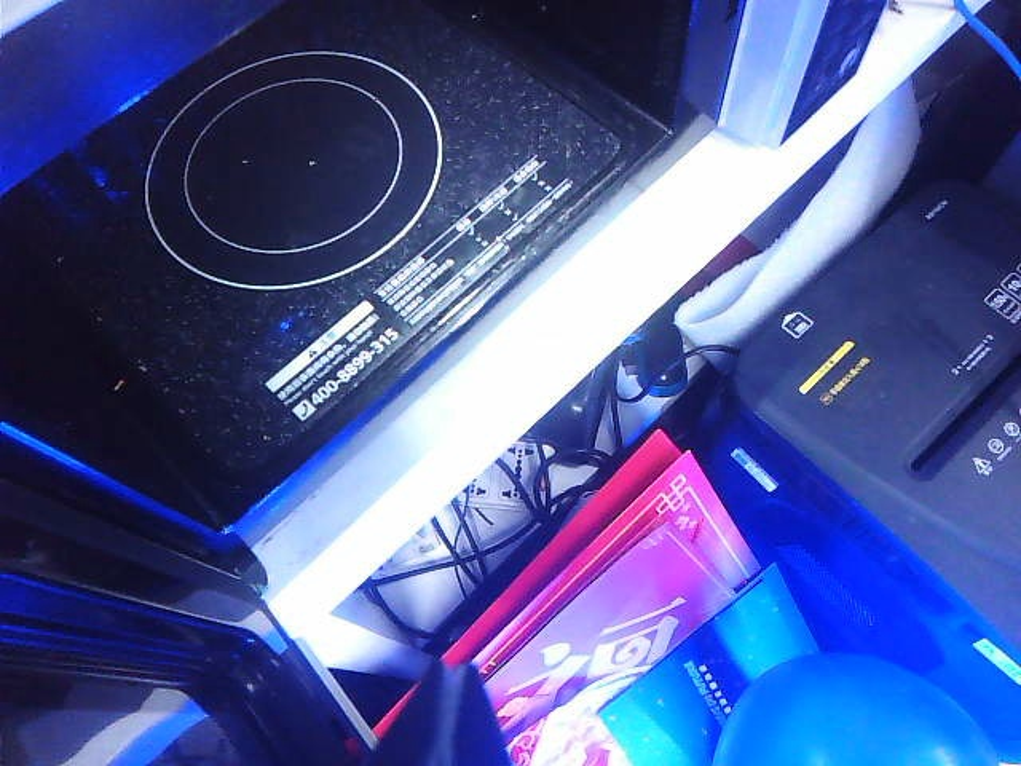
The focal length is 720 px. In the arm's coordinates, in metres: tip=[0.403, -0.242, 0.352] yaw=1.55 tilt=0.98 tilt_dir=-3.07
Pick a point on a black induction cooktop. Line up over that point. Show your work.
Black induction cooktop: at (305, 240)
Going straight down, the gripper lands at: (562, 728)
Gap right in the picture ≈ -0.130 m
Gap up in the picture ≈ 0.221 m
Picture right, in the arm's axes = (cos(yaw), sin(yaw)) = (cos(1.55), sin(1.55)) = (0.021, 1.000)
Picture up, in the arm's axes = (-sin(yaw), cos(yaw)) = (-1.000, 0.021)
Move = gap right × picture right + gap up × picture up = -0.130 × (0.021, 1.000) + 0.221 × (-1.000, 0.021) = (-0.224, -0.125) m
Goal = tip + move = (0.403, -0.242) + (-0.224, -0.125) = (0.179, -0.367) m
Length of the move = √((-0.224)² + (-0.125)²) = 0.257 m
Lined up to begin with (within 0.02 m)? 0.257 ≥ 0.02, so no
